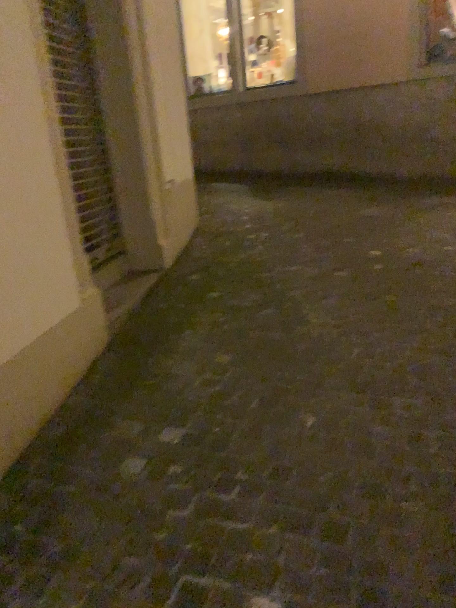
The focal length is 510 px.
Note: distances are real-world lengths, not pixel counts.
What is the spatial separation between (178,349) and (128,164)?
170 cm

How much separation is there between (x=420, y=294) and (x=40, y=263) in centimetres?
225

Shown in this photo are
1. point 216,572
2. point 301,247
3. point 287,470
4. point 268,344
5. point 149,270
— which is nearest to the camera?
point 216,572

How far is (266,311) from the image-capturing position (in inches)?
122

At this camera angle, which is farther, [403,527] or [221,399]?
[221,399]

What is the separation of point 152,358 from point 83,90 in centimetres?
206

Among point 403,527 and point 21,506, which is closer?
point 403,527

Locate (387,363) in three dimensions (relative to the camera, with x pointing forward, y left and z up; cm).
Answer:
(245, -77, -32)

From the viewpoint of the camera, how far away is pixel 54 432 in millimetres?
2119

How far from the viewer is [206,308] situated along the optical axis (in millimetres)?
3203

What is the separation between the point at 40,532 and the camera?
1.63 m

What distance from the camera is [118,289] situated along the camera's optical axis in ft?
11.5

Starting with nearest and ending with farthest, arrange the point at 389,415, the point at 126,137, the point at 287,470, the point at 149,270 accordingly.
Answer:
1. the point at 287,470
2. the point at 389,415
3. the point at 126,137
4. the point at 149,270

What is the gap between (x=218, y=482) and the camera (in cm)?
180

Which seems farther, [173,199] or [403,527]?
[173,199]

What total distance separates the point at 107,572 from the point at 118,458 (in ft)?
1.63

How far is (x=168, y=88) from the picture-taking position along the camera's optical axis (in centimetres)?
424

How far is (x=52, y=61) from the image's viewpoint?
10.7 ft

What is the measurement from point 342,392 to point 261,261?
1888 mm

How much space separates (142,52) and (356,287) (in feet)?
7.75

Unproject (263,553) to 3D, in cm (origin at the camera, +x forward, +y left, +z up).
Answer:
(151, -11, -76)

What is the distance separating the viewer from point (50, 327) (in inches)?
91.0

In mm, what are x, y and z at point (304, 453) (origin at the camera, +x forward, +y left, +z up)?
(1902, -288, -585)
